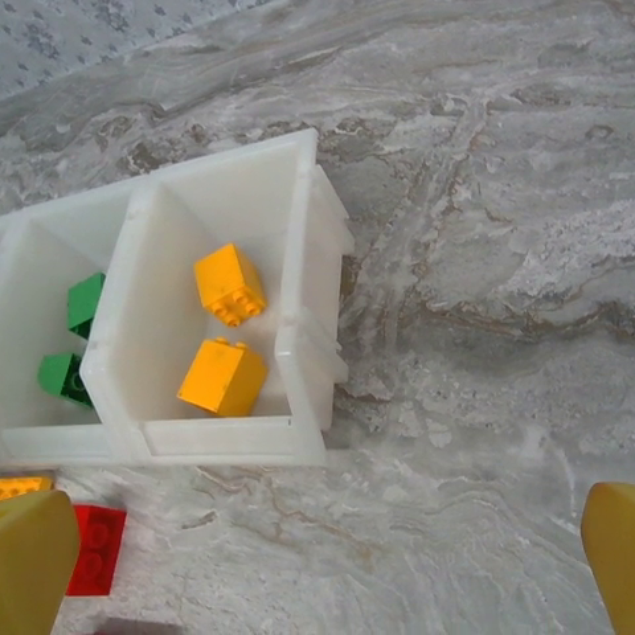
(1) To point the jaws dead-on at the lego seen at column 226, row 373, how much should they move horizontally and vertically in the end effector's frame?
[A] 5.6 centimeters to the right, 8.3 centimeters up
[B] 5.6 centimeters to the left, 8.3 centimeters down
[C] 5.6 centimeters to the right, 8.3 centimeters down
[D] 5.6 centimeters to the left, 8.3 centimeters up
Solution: B
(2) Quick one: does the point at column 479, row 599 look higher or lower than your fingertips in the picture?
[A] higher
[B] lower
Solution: B
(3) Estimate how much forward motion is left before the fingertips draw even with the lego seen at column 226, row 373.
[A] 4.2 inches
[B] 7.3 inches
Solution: B
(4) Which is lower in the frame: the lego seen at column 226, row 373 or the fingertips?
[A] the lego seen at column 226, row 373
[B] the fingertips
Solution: B
